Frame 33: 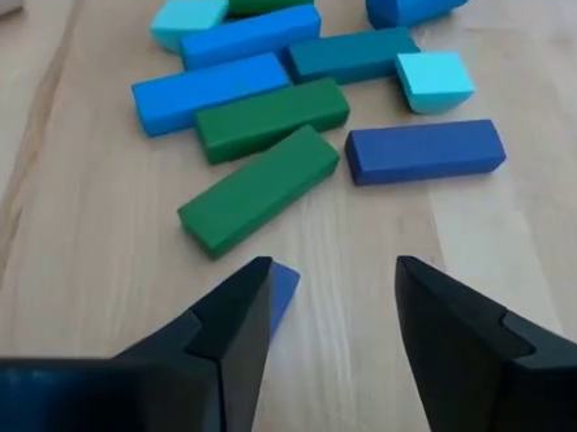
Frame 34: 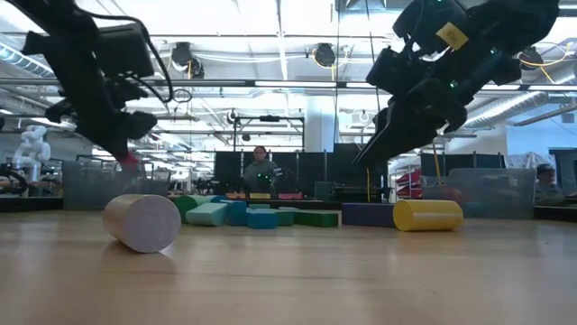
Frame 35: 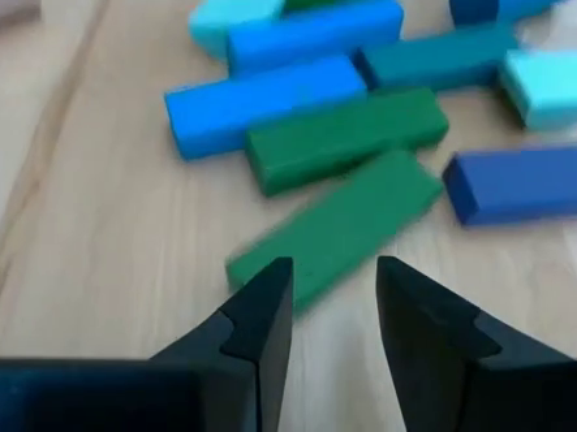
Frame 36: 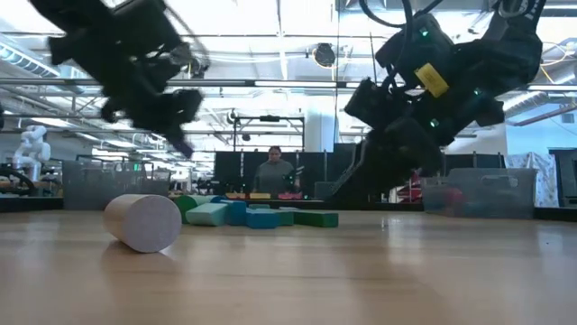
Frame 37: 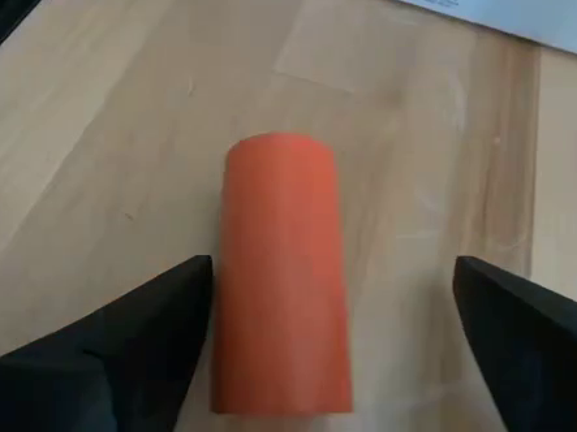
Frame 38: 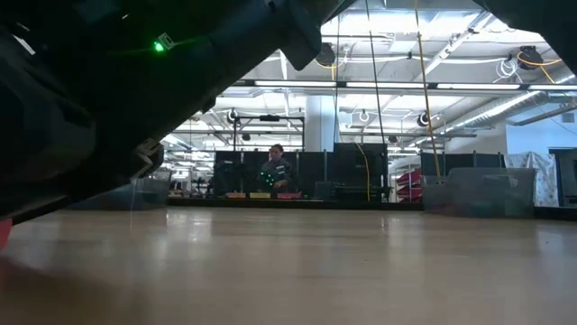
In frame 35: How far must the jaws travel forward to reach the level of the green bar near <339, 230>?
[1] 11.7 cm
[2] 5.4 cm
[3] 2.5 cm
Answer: [3] 2.5 cm
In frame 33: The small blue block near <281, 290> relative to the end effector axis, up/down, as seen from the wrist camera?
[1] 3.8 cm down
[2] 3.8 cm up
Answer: [1] 3.8 cm down
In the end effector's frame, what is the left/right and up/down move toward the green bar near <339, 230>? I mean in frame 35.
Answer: 0.3 cm to the right; 0.1 cm up
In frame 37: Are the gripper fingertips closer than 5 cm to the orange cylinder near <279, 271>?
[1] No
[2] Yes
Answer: [2] Yes
